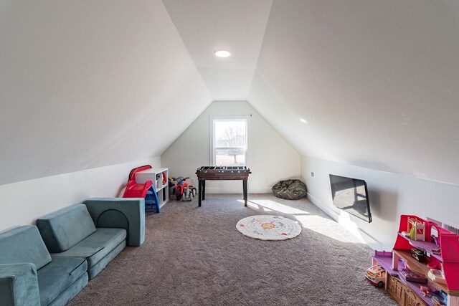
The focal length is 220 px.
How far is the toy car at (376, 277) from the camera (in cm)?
209.2
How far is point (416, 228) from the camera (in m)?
1.79
